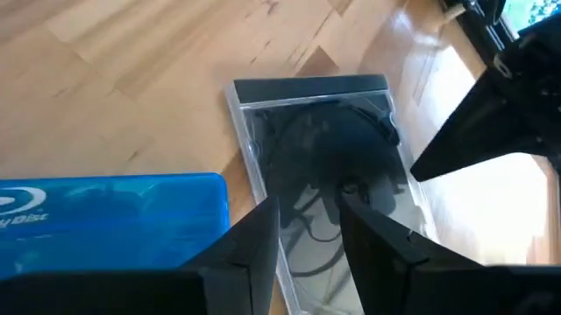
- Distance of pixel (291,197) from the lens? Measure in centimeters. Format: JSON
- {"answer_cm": 15.4}
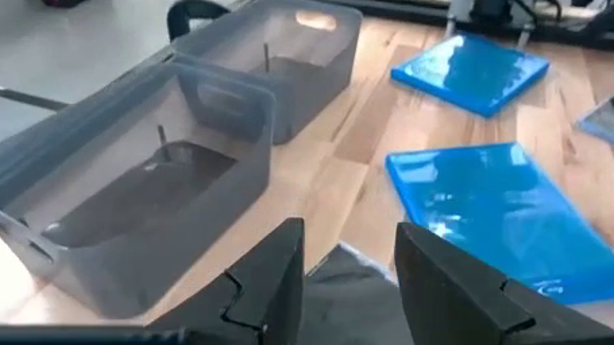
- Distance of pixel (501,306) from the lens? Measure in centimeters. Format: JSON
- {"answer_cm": 6.4}
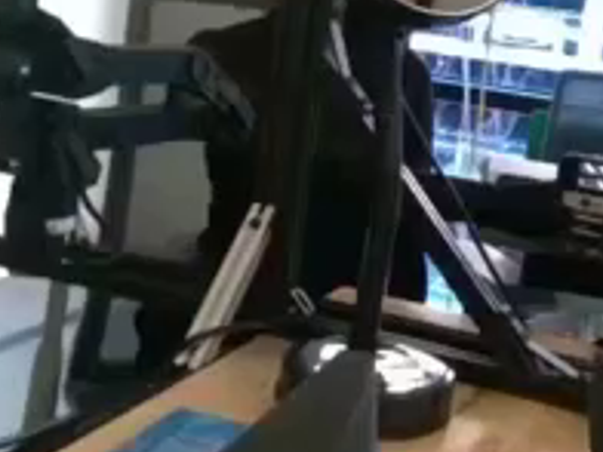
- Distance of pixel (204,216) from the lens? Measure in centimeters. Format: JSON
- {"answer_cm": 96.0}
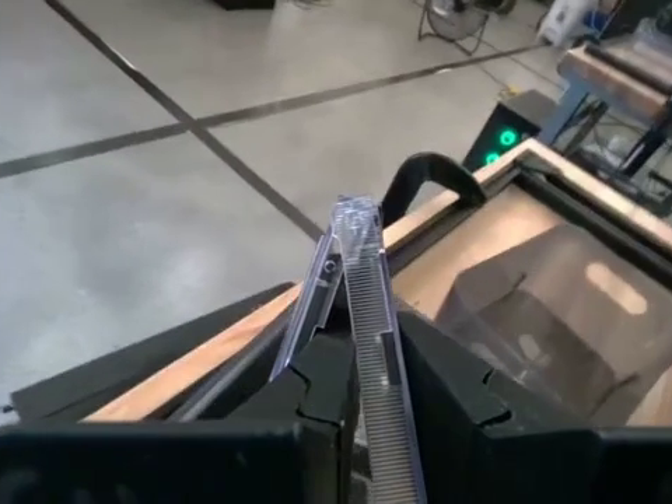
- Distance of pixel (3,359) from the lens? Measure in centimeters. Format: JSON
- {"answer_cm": 115.2}
